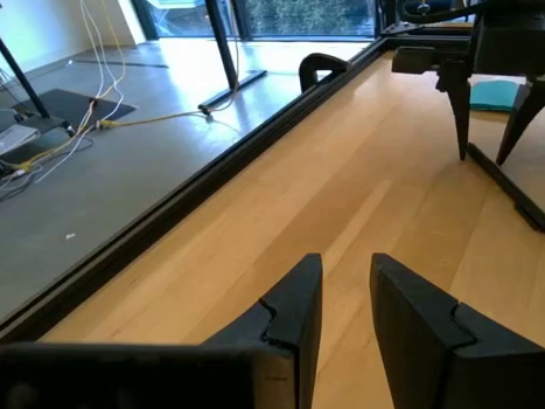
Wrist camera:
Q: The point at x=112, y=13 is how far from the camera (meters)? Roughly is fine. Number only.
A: 4.33
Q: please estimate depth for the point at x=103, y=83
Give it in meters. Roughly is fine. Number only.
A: 3.86
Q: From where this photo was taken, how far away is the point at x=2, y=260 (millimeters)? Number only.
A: 1880
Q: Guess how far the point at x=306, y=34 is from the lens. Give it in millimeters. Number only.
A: 3531
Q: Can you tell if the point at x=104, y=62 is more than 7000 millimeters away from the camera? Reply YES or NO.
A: NO.
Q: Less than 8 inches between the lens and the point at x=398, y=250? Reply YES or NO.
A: NO.
